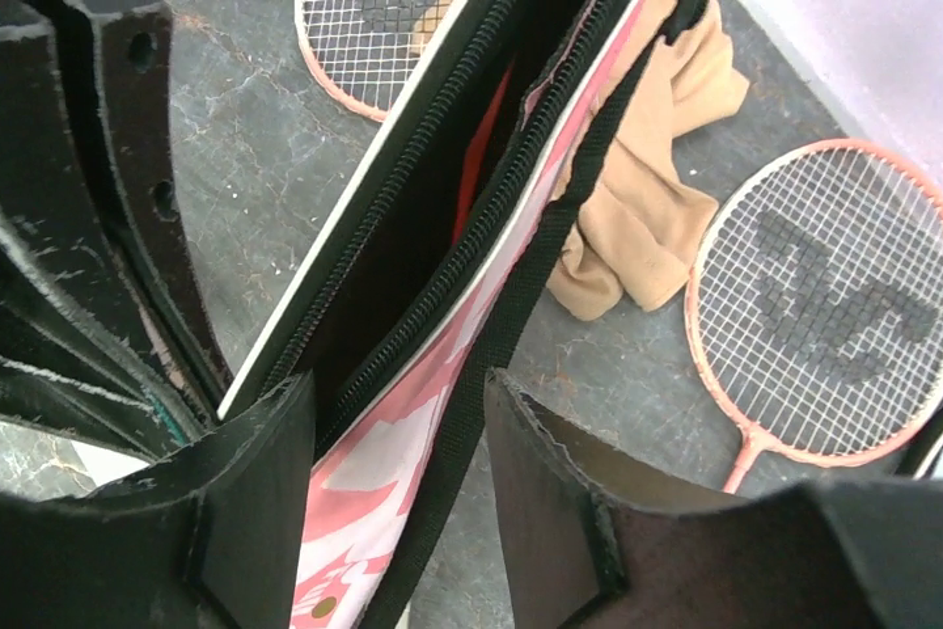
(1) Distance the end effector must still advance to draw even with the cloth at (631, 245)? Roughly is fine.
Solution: approximately 181 millimetres
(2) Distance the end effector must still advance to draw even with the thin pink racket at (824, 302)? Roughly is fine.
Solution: approximately 179 millimetres
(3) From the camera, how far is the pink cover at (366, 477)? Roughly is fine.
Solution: approximately 167 millimetres
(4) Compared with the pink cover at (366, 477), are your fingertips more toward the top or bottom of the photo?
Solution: top
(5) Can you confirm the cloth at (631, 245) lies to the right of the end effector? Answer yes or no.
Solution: yes
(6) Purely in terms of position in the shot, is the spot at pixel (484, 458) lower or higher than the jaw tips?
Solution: lower
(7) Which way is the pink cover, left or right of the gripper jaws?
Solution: left
